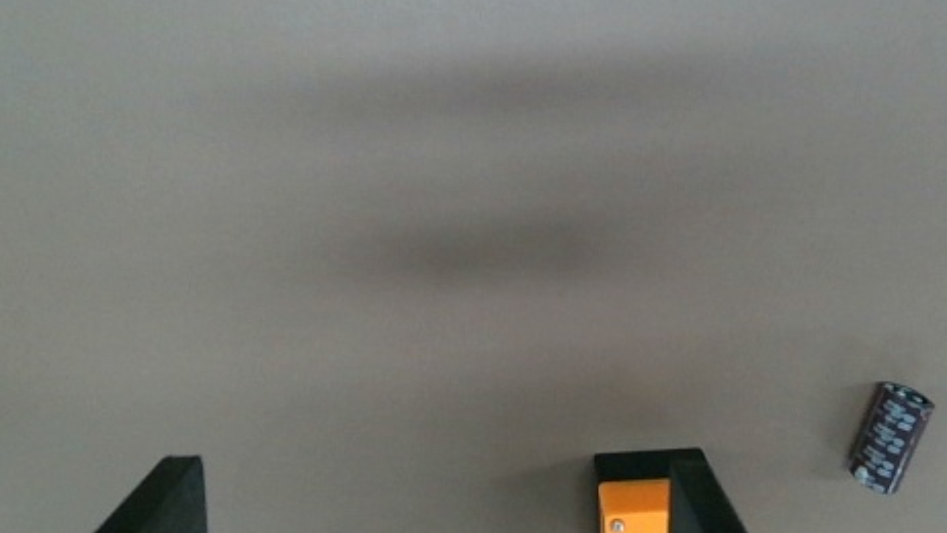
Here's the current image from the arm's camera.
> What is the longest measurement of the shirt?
I can't tell, because I don't see any shirt.
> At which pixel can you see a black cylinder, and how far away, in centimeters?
(892, 437), 47.9 centimetres
